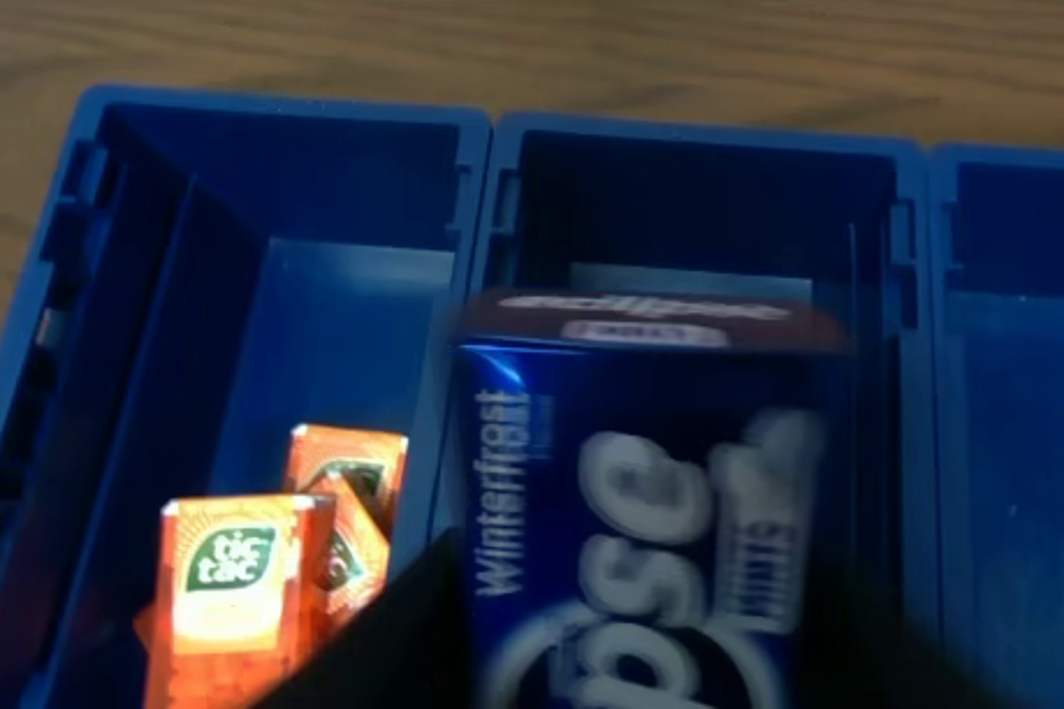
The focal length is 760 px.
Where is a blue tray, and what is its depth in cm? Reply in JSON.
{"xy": [928, 223], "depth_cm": 16.9}
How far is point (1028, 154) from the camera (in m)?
0.177
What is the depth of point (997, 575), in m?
0.217
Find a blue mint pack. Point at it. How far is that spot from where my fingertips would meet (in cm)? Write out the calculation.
Where the fingertips would meet: pixel (649, 532), depth: about 9.9 cm
Blue mint pack: pixel (664, 501), depth: about 5.9 cm
Ahead = object depth - fingertip depth = 5.9 - 9.9 = -4.0 cm
Right of the fingertips: about 0.1 cm
Down from the fingertips: about -1.5 cm
Total distance = sqrt(ahead^2 + right^2 + down^2) = sqrt((-4.0)^2 + 0.1^2 + (-1.5)^2) = 4.3 cm
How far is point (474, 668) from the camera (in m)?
0.063
